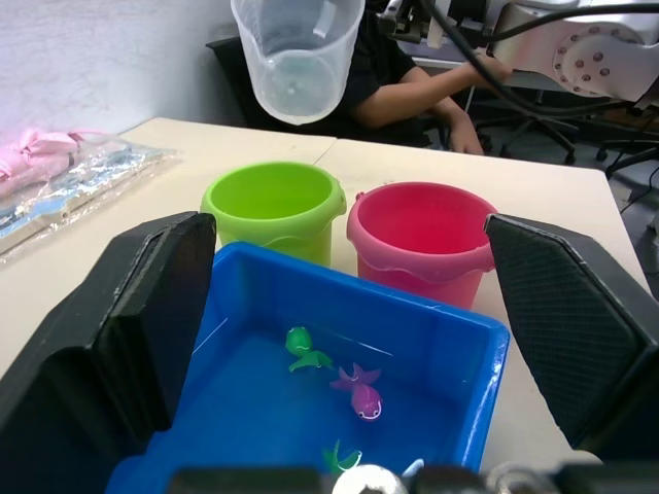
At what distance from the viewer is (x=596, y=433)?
0.063 m

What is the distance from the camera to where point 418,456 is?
0.213 meters

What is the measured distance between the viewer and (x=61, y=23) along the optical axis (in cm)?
61.3

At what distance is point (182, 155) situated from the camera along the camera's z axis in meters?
0.633

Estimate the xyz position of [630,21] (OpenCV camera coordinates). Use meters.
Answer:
(0.175, -0.131, 0.233)

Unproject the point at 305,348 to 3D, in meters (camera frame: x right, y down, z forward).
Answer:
(-0.016, 0.068, 0.275)

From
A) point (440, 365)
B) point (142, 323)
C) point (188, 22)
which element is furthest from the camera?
point (188, 22)

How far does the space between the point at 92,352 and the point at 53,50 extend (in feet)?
2.441

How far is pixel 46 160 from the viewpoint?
552 millimetres

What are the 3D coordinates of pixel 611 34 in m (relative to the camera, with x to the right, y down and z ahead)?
(0.168, -0.127, 0.239)

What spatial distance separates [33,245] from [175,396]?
0.465m

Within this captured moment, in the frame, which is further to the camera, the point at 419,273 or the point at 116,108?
the point at 116,108

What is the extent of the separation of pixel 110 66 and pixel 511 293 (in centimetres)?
81.3

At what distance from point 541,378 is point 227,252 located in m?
0.223

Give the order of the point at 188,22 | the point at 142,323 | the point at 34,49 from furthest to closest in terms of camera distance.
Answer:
the point at 188,22 → the point at 34,49 → the point at 142,323

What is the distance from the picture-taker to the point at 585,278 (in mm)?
63

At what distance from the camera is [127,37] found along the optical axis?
0.719m

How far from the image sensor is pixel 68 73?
0.635 metres

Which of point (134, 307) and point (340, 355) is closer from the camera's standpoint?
point (134, 307)

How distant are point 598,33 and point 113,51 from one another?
738 millimetres

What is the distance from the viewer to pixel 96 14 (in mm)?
661

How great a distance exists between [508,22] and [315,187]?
0.182m

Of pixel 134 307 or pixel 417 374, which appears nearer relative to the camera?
pixel 134 307
